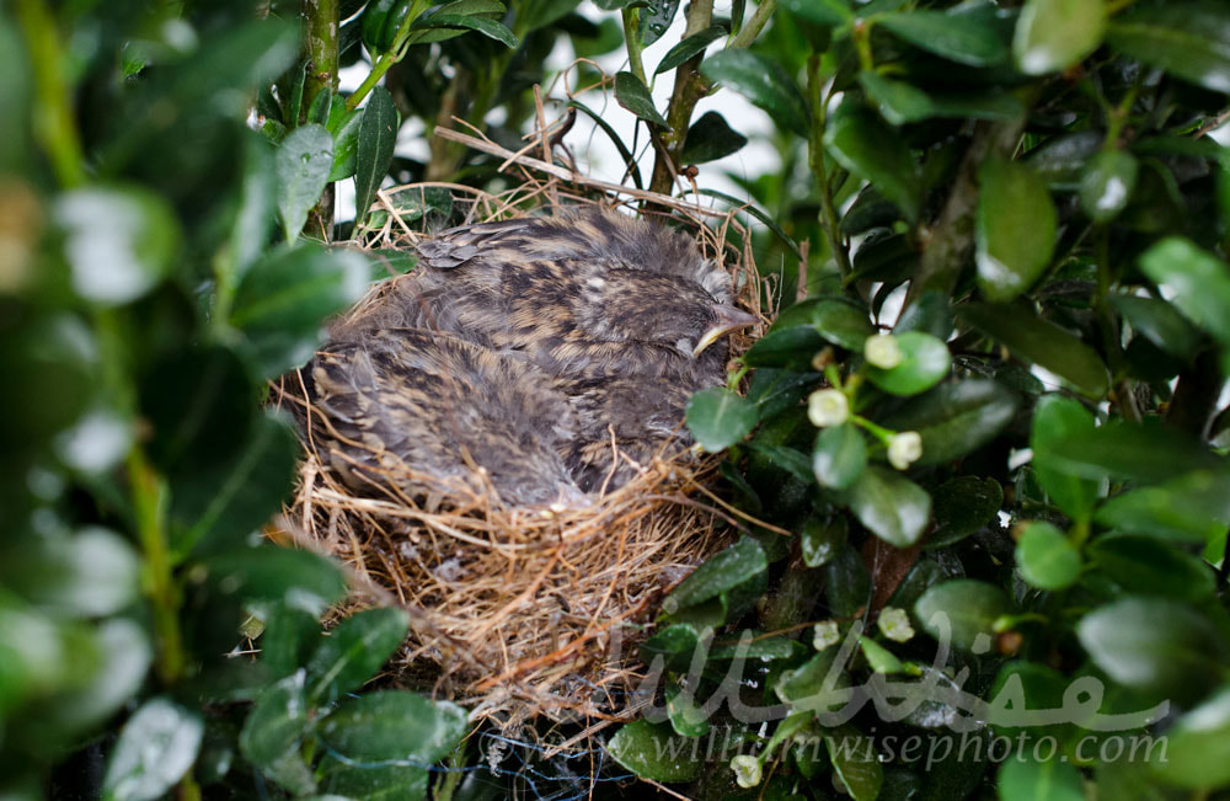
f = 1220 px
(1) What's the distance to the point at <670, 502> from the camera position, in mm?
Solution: The camera is 187 mm from the point at <670, 502>.
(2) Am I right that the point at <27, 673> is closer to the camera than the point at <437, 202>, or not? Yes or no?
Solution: yes
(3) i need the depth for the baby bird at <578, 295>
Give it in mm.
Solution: Around 239 mm.
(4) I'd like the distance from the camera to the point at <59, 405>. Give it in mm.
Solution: The point at <59, 405> sits about 97 mm away.
